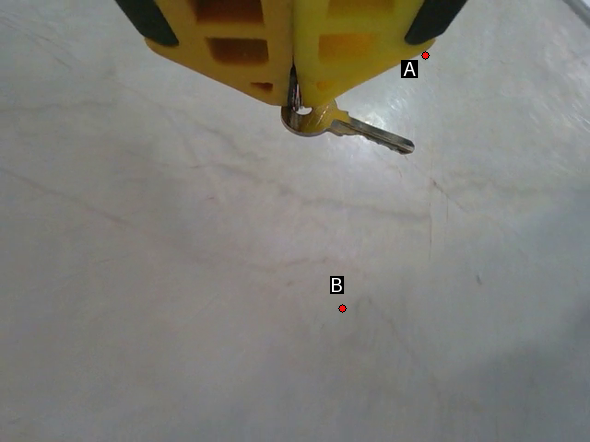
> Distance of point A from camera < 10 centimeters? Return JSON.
{"value": false}
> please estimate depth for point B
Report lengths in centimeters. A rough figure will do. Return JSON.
{"value_cm": 17}
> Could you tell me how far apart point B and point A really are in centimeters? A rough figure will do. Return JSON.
{"value_cm": 14}
